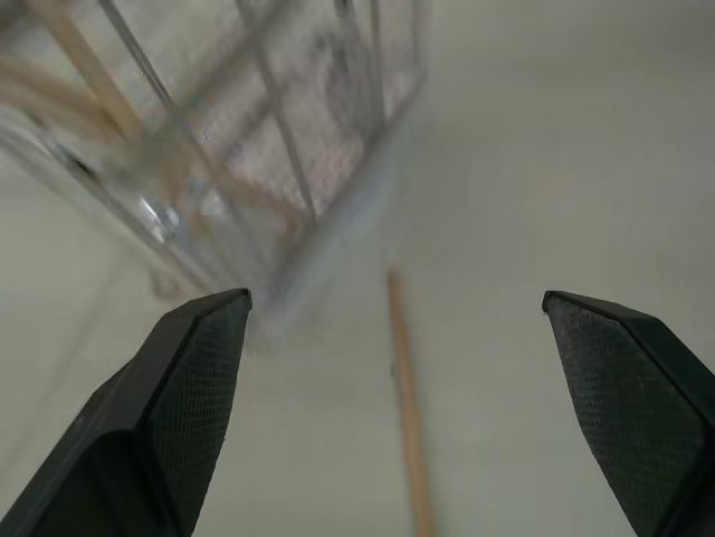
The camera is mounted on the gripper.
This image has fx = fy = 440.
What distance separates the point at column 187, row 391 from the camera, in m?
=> Roughly 0.068 m.
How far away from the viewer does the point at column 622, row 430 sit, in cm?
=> Estimated at 7.4 cm.
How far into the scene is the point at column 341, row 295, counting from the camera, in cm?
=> It's 22.7 cm away.
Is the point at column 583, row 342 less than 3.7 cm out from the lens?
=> No.
